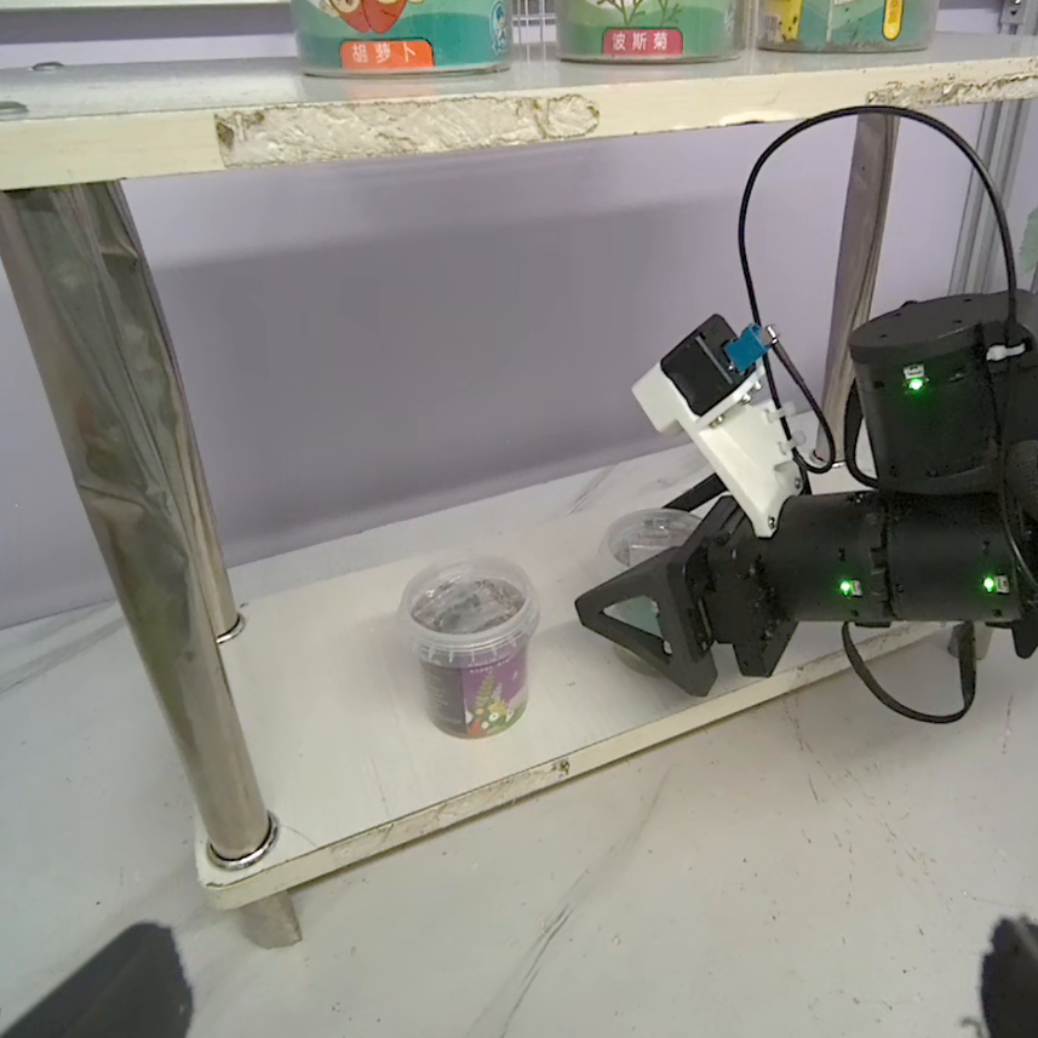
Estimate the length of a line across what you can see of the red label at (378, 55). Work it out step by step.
Actual size ≈ 3.2 cm
Endpoints: (340, 55), (433, 55)
Size in pixels = 433 - 340 = 93 px
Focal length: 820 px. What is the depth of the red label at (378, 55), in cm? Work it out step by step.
Distance = focal length × actual size / size in pixels = 820 × 3.2 / 93 = 28.2 cm
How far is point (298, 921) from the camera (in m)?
0.407
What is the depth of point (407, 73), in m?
0.285
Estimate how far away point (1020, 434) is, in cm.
31.0
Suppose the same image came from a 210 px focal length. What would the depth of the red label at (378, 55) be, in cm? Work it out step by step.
Distance = focal length × actual size / size in pixels = 210 × 3.2 / 93 = 7.2 cm
